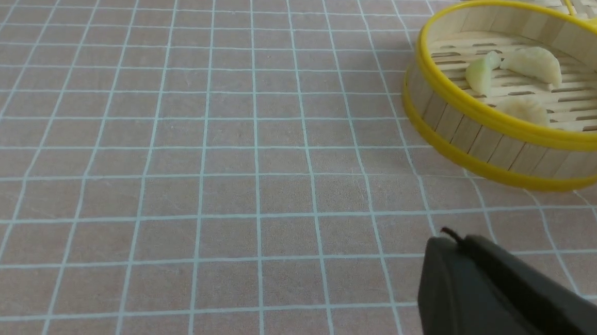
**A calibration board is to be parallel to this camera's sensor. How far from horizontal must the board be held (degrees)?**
42

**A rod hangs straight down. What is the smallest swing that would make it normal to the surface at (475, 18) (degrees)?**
82

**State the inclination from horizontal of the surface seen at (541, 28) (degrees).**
79

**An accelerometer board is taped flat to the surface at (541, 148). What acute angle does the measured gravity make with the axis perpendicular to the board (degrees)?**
90

